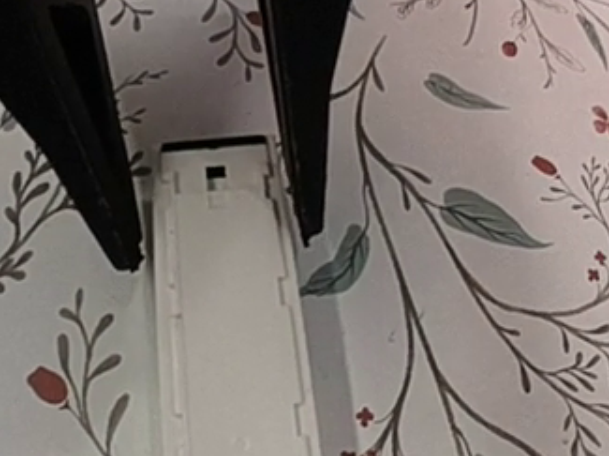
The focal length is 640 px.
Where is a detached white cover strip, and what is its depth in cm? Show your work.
Location: (235, 385)
Endpoints: (160, 367), (307, 350)
Apparent size = sqrt((307 - 160)**2 + (367 - 350)**2) = 148 px
Actual size ~ 2.9 cm
Depth = focal length * actual size / apparent size = 640 * 2.9 / 148 = 12.5 cm
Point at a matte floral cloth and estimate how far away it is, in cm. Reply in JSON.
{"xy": [561, 276], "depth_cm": 15.3}
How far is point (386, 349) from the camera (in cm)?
14.5
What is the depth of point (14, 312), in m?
0.151
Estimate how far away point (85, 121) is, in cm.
11.9
